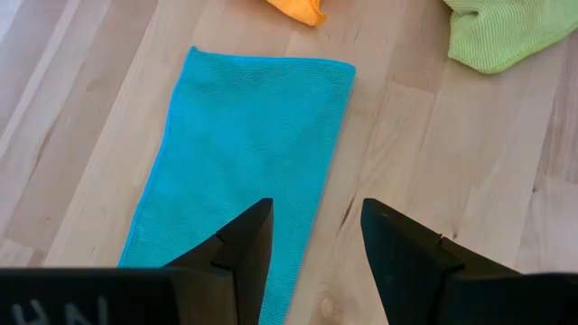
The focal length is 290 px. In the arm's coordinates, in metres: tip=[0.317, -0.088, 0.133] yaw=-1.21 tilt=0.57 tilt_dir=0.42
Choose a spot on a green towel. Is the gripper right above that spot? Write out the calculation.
Green towel: at (506, 32)
Where the gripper would land: (311, 224)
Error right in the image ≈ 0.155 m
Error up in the image ≈ 0.146 m
Image right, in the arm's axes = (cos(yaw), sin(yaw)) = (cos(-1.21), sin(-1.21)) = (0.353, -0.936)
Image up, in the arm's axes = (-sin(yaw), cos(yaw)) = (0.936, 0.353)
Move = error right × image right + error up × image up = 0.155 × (0.353, -0.936) + 0.146 × (0.936, 0.353) = (0.191, -0.094) m
New position = tip + move = (0.317, -0.088) + (0.191, -0.094) = (0.508, -0.182) m
Distance to move = √(0.191² + (-0.094)²) = 0.213 m
Lined up (within 0.02 m)? 0.213 ≥ 0.02, so no
